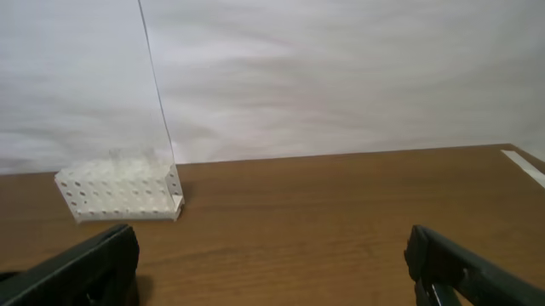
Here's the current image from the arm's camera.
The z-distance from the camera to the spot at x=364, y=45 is 52.1 centimeters.
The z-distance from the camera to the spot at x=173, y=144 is 60.9 centimeters.
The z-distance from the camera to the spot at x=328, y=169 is 57.9 centimeters.
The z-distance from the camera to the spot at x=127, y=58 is 52.0 centimeters.
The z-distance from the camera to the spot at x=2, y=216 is 49.8 centimeters.
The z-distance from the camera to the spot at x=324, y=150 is 63.0 centimeters.
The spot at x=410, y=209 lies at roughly 45.8 centimeters from the camera.
